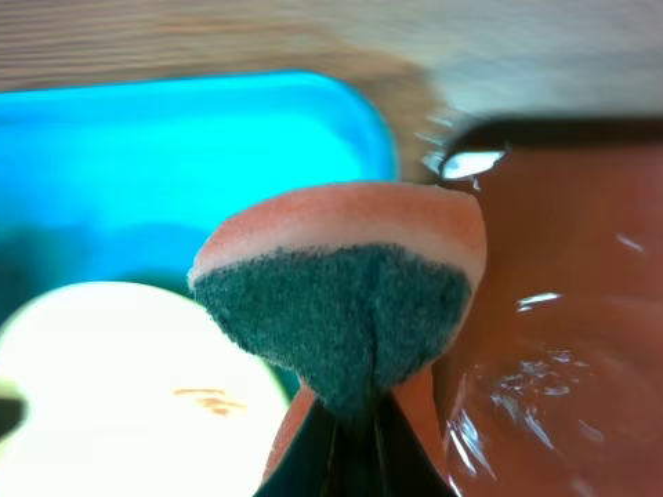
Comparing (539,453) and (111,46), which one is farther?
(111,46)

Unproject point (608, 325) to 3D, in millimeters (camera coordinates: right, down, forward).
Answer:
(130, 36, 202)

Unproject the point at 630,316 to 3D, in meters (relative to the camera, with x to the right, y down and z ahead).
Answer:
(0.139, 0.032, 0.200)

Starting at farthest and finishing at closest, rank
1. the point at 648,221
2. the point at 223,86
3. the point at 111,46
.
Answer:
the point at 111,46 → the point at 223,86 → the point at 648,221

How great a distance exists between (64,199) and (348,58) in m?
0.190

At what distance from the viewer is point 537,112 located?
0.206m

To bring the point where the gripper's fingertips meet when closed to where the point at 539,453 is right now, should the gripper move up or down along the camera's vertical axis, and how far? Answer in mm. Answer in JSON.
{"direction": "down", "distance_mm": 67}

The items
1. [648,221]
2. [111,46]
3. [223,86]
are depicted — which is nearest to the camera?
[648,221]

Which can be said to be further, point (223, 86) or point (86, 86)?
point (86, 86)

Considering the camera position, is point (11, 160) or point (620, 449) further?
point (11, 160)

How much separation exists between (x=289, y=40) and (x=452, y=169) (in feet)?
0.358

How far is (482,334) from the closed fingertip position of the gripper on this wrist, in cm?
14.2

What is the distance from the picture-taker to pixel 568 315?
20.6cm

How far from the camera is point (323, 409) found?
78 mm

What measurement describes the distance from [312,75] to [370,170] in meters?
0.054

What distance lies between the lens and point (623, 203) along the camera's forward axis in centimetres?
19.6

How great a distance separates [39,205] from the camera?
0.928ft

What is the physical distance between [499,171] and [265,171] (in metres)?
0.120

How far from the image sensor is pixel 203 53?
249 millimetres

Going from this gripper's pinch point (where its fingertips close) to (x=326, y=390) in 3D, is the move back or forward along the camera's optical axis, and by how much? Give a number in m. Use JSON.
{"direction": "back", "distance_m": 0.019}

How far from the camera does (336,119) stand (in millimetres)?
228

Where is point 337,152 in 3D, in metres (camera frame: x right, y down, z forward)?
(0.004, -0.050, 0.231)

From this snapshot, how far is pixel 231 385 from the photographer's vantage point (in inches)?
9.70

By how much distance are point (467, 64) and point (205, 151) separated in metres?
0.145

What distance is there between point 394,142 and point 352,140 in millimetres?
21

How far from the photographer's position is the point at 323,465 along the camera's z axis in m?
0.063

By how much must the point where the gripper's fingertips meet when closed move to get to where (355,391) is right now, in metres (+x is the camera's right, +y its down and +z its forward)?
(-0.001, -0.011, -0.020)
